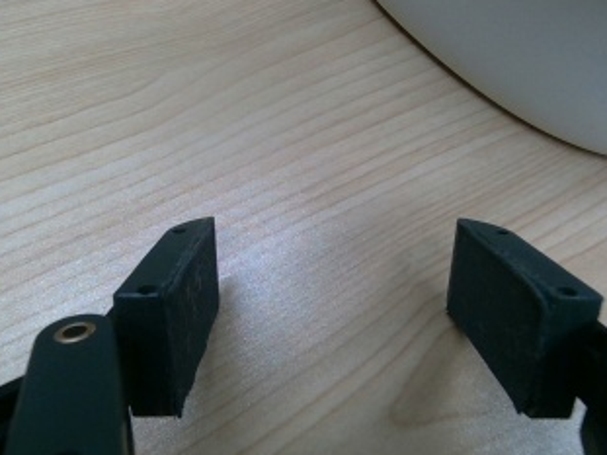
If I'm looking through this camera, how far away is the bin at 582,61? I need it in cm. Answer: 11.0 centimetres
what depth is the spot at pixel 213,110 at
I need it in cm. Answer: 13.8 centimetres
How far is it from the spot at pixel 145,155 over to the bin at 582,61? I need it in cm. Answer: 12.3 centimetres
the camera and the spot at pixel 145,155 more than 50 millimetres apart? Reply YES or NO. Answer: YES
